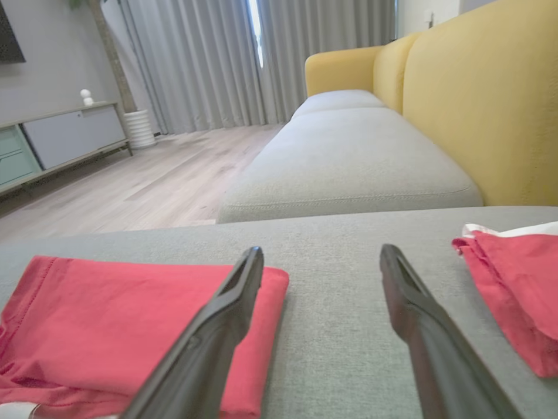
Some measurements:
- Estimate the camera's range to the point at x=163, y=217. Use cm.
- About 148.5 centimeters from the camera.
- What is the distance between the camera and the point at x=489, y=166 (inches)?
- Close to 20.9 inches.
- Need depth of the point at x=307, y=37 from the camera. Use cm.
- I'd estimate 325.1 centimeters.
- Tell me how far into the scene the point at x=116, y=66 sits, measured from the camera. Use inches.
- Close to 122.3 inches.
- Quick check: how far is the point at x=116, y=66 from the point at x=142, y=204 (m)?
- They're about 2.124 meters apart.
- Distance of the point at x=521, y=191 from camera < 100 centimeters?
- yes
